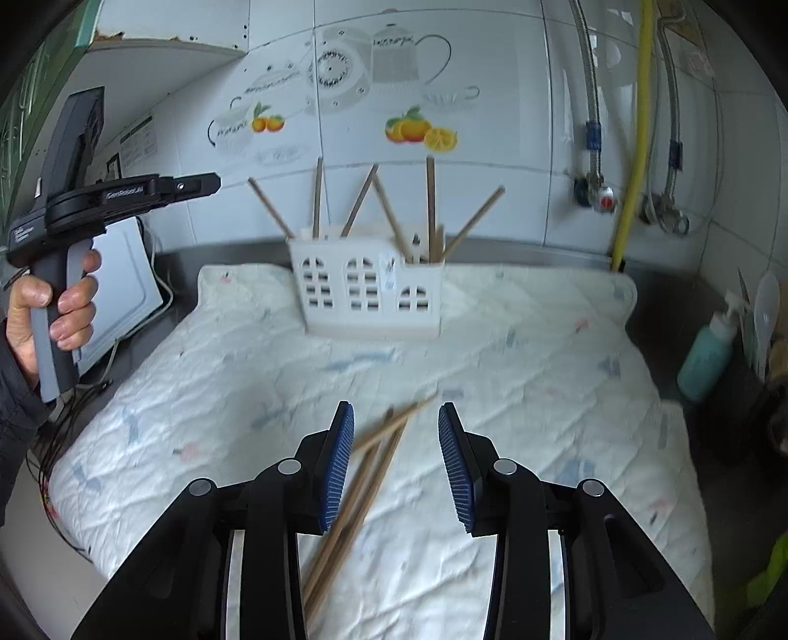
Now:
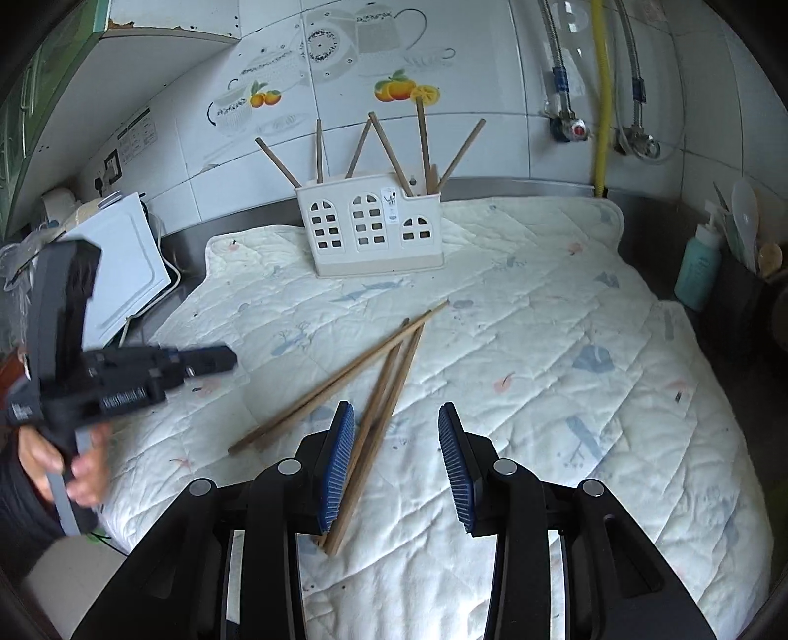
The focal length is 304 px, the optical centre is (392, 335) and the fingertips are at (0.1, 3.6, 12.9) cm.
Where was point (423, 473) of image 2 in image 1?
[385, 585]
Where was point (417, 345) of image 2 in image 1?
[398, 445]
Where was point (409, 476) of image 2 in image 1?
[372, 585]
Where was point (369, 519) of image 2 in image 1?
[332, 619]
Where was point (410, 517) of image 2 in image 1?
[370, 621]
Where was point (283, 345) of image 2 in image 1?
[263, 418]
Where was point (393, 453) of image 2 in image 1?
[359, 563]
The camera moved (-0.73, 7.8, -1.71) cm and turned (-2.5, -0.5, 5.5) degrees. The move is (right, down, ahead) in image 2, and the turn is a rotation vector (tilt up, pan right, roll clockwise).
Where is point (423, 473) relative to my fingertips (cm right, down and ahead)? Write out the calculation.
Same point in image 1: (385, 585)
Lens distortion: too large to triangulate
Estimated depth ≈ 18.5 cm
Right of the camera ≈ 2.0 cm
Down from the camera ≈ 9.1 cm
Offset = (right, down, depth) - fingertips = (2.0, 9.1, 18.5) - (0.1, 3.6, 12.9) = (1.9, 5.5, 5.6) cm
Is that point where the fingertips would close? no
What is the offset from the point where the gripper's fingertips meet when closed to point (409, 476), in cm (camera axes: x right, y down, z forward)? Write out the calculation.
Same point in image 1: (372, 585)
Lens distortion: too large to triangulate
Estimated depth ≈ 18.5 cm
Right of the camera ≈ 1.1 cm
Down from the camera ≈ 9.3 cm
Offset = (right, down, depth) - fingertips = (1.1, 9.3, 18.5) - (0.1, 3.6, 12.9) = (1.0, 5.7, 5.6) cm
Is that point where the fingertips would close? no
